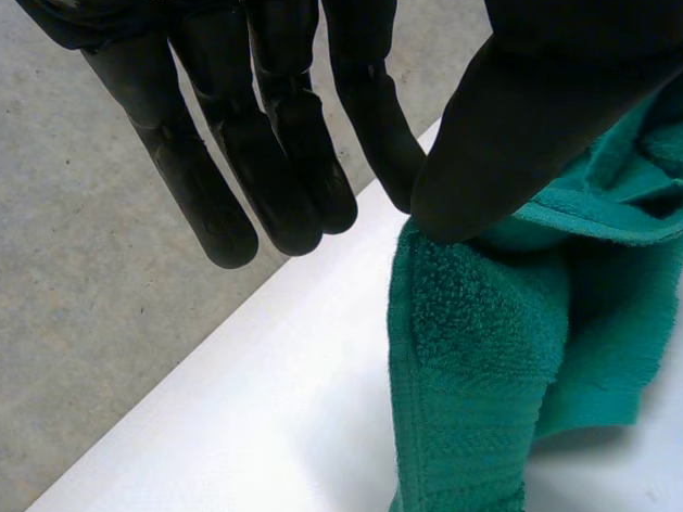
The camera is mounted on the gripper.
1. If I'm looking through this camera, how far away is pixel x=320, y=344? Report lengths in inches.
Somewhere near 16.9 in.
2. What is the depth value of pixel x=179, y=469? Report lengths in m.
The camera is 0.408 m from pixel x=179, y=469.
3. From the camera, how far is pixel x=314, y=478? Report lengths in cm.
Estimated at 29.1 cm.
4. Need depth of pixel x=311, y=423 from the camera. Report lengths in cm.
Estimated at 34.0 cm.
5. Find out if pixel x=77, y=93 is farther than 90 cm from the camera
no
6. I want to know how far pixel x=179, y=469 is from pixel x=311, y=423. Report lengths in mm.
approx 166 mm
